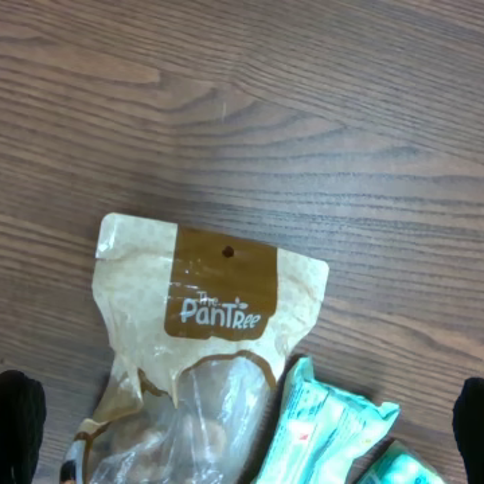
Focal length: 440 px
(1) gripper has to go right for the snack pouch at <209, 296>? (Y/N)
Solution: N
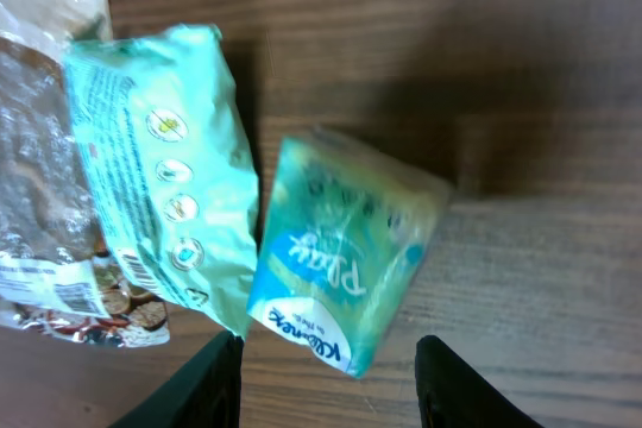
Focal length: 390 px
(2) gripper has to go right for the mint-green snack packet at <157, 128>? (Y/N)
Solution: N
